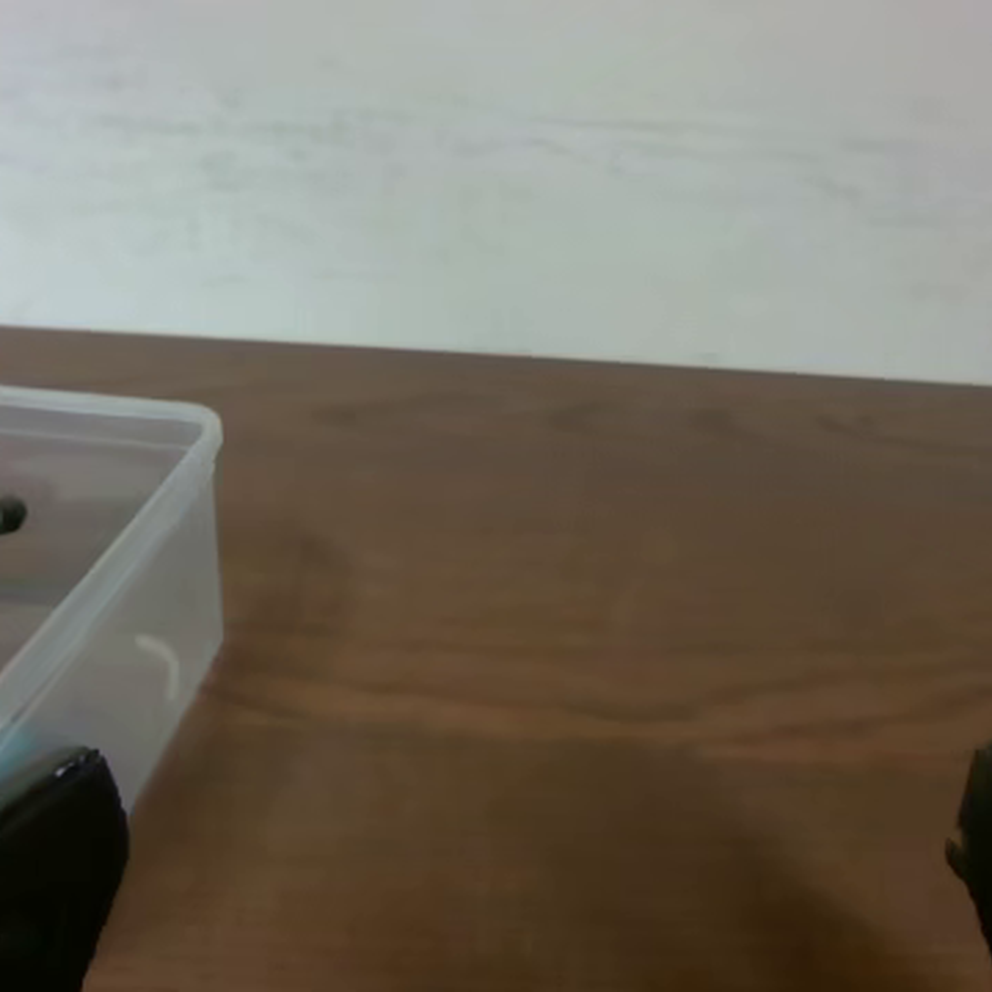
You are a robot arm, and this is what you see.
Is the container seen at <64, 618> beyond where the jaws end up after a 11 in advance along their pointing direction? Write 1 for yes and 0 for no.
0
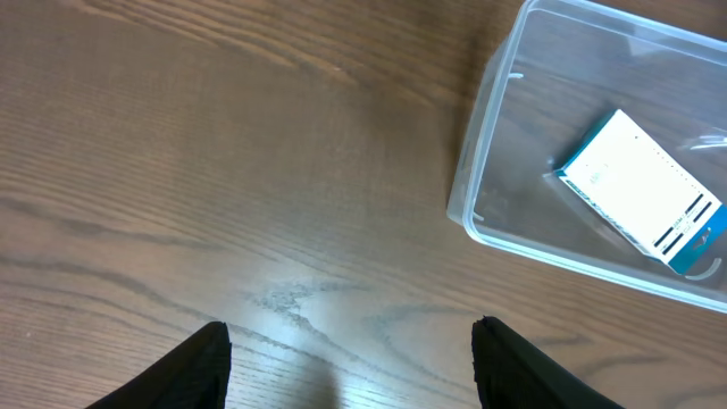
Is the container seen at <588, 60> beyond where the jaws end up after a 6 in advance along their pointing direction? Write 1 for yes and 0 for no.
1
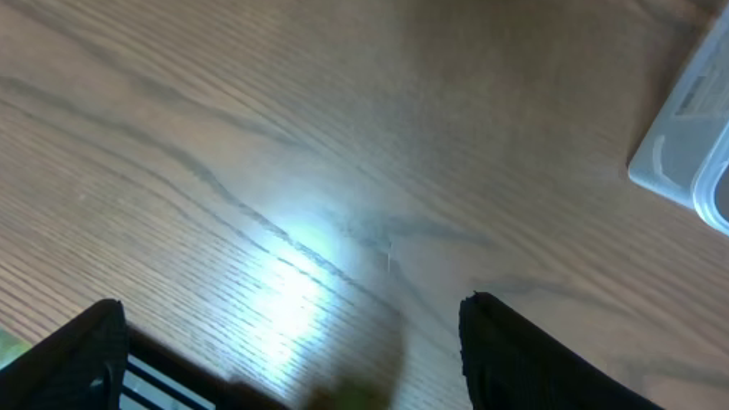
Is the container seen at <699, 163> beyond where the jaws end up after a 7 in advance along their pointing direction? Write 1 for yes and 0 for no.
0
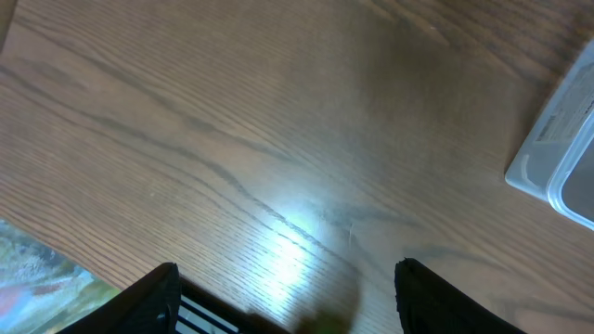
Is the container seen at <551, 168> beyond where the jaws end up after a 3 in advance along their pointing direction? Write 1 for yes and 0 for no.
1
